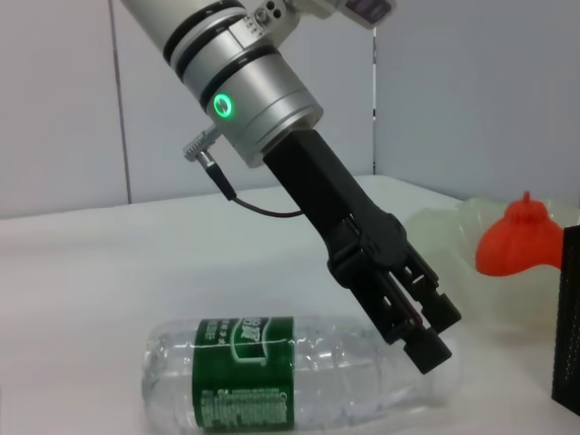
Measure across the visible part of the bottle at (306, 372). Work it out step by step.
True size ≈ 20.3 cm
Edges: (142, 379), (458, 366)
Size in pixels = √((458 - 142)² + (379 - 366)²) = 316 px
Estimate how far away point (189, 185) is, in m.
0.915
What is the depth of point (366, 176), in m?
1.031
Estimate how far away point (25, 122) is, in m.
0.797
